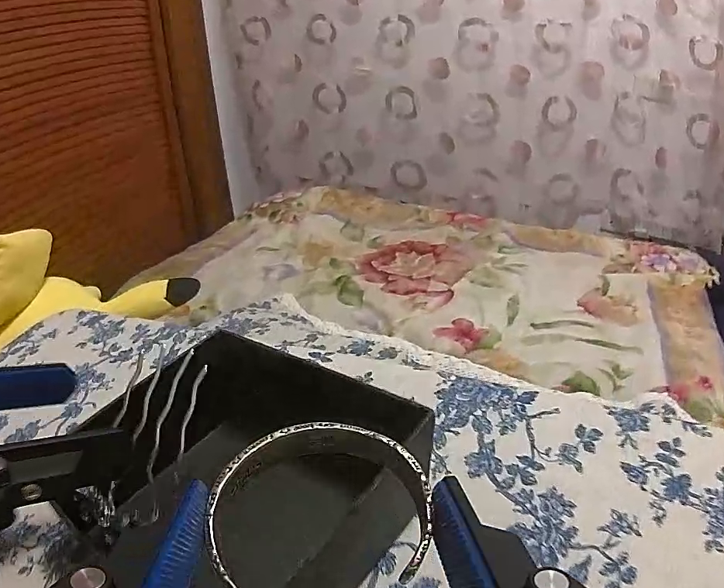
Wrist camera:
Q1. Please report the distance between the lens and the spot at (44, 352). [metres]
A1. 0.348 metres

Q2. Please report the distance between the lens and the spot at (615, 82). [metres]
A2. 1.568 metres

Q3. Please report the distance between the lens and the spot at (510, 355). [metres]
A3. 0.776 metres

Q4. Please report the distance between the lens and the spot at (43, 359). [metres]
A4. 0.341 metres

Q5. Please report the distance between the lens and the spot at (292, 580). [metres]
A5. 0.120 metres

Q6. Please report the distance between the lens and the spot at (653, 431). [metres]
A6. 0.234 metres

